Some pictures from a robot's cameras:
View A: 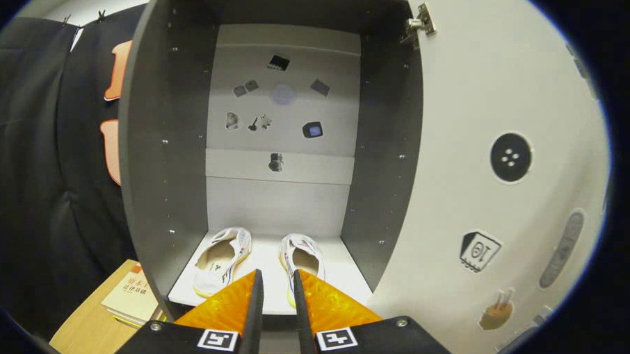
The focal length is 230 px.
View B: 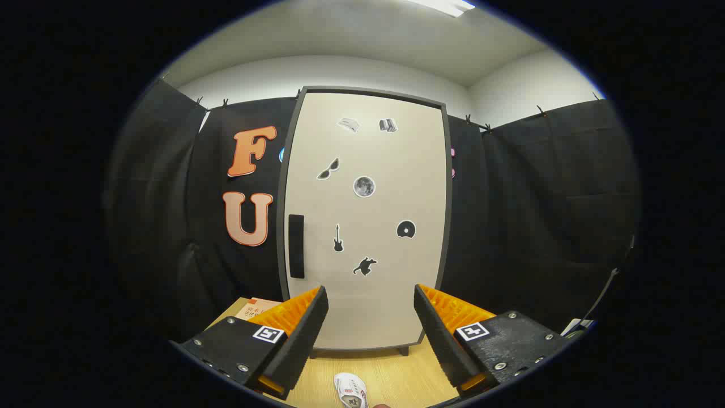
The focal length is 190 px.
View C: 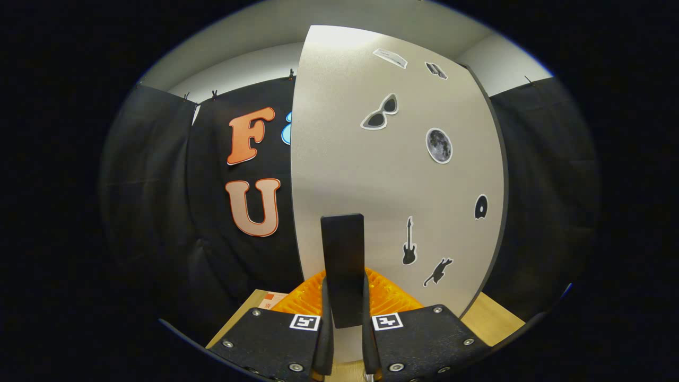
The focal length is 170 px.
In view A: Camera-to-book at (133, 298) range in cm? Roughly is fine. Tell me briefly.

37 cm or so.

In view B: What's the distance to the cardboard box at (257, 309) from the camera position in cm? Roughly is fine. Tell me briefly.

Roughly 53 cm.

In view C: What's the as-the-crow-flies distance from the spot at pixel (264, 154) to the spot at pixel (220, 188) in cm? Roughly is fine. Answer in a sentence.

It's about 32 cm.

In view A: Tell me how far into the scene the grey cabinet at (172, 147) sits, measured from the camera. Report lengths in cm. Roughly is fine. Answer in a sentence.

I'd estimate 30 cm.

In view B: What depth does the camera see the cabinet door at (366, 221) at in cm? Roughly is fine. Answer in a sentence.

The cabinet door at (366, 221) sits about 38 cm away.

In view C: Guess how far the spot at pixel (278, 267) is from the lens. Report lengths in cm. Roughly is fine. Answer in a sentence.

It's about 77 cm away.

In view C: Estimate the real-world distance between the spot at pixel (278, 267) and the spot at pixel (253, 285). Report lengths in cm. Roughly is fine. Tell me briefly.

Best guess: 27 cm.

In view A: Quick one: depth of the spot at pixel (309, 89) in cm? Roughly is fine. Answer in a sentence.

The depth is 50 cm.

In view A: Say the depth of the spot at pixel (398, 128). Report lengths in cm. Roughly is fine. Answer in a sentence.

The spot at pixel (398, 128) sits about 34 cm away.

